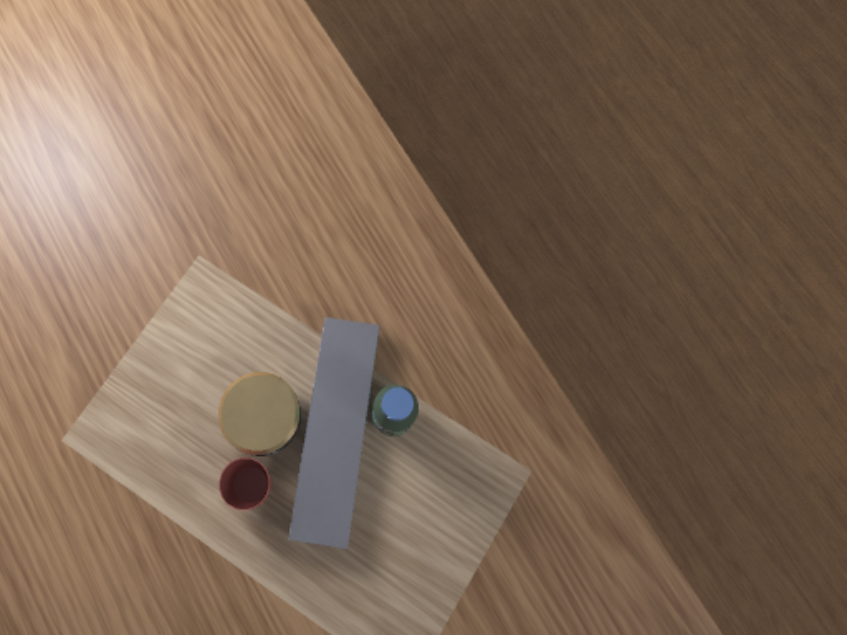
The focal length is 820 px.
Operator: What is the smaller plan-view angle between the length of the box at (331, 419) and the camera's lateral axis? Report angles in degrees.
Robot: 83 degrees
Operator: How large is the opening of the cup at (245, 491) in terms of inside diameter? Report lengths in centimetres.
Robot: 4.8 cm
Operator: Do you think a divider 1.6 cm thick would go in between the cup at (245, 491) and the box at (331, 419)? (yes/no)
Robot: Yes
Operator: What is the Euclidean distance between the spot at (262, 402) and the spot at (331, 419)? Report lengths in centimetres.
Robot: 7.4 cm
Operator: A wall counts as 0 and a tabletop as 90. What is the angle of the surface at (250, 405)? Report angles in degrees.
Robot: 90 degrees
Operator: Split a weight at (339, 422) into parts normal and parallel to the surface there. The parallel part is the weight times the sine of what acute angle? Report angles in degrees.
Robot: 0 degrees
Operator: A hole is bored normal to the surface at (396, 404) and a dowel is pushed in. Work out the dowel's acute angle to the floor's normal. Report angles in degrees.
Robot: 0 degrees
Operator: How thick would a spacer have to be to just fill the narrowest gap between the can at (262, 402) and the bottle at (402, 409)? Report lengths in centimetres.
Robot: 7.5 cm
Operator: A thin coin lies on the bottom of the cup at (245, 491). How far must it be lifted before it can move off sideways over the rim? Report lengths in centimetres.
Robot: 4.8 cm
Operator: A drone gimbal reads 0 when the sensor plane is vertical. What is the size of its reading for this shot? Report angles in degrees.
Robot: 77 degrees
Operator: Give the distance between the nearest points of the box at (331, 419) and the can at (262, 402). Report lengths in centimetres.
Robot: 0.9 cm
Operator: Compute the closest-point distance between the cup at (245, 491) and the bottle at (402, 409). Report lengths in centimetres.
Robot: 11.9 cm
